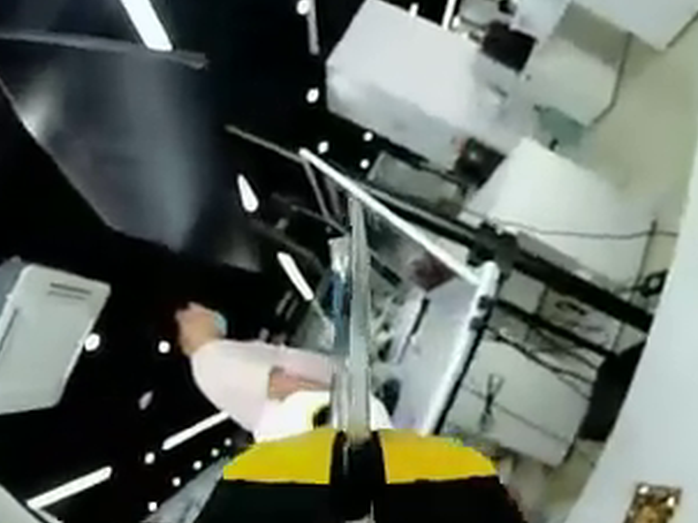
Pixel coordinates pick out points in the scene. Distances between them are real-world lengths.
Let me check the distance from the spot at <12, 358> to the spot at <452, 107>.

13.7 feet

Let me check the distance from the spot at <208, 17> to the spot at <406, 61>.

7.8 feet

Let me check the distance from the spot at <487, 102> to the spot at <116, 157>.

14.2 feet

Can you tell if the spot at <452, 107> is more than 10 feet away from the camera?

yep

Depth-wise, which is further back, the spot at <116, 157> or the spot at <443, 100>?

the spot at <443, 100>

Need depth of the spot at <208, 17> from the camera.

9.1 feet

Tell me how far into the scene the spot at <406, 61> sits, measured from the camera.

14.9 feet

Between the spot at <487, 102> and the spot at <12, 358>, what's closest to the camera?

the spot at <12, 358>

